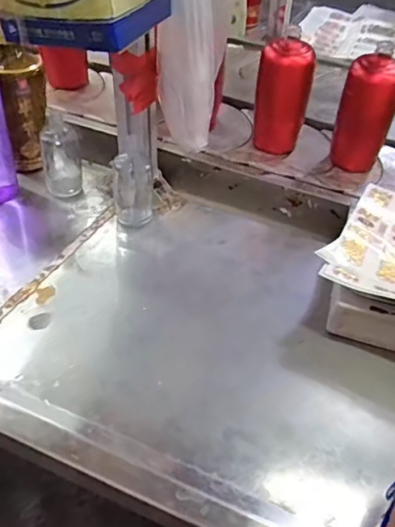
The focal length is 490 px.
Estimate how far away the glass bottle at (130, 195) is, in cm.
68.8
